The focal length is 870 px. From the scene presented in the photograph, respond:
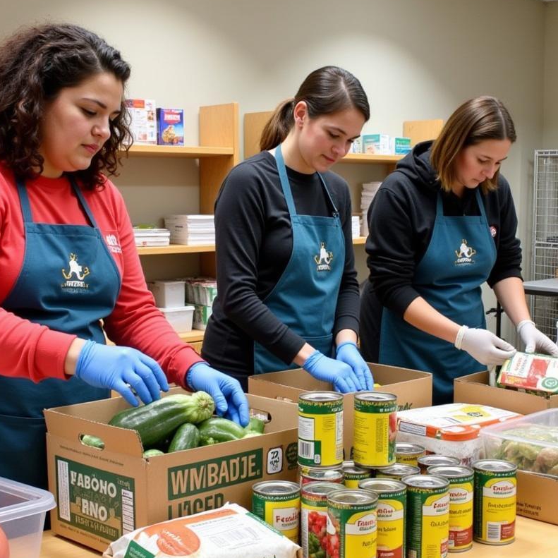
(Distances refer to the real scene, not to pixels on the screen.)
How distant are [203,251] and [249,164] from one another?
2.40 meters

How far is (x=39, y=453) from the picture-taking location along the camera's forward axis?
1.74 meters

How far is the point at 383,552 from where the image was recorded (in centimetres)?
141

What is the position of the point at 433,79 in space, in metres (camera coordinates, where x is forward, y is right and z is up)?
(6.30, 1.11, 1.43)

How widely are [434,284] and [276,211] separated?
58 cm

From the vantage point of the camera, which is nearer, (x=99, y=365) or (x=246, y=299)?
(x=99, y=365)

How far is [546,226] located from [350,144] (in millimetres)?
4986

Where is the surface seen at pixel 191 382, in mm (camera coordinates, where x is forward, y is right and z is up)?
(1894, -190, -225)

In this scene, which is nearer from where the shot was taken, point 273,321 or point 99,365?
point 99,365

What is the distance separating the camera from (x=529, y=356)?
6.92ft

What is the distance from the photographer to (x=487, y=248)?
2.70m

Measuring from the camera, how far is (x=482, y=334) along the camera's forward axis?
2.38m

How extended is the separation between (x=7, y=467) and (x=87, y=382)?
0.89 ft

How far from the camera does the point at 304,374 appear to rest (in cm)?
215

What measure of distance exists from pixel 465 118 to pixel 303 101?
49cm

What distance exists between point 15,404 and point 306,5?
13.9ft

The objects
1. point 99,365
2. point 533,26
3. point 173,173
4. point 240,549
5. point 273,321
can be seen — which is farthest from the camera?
point 533,26

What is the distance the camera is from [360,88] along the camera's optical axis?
2.36 m

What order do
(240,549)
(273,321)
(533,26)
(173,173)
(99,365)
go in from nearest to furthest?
(240,549) → (99,365) → (273,321) → (173,173) → (533,26)

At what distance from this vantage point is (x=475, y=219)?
267 centimetres

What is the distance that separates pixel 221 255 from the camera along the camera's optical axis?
2.32m

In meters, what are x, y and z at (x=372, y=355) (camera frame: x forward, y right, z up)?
(2.83, 0.31, -0.25)
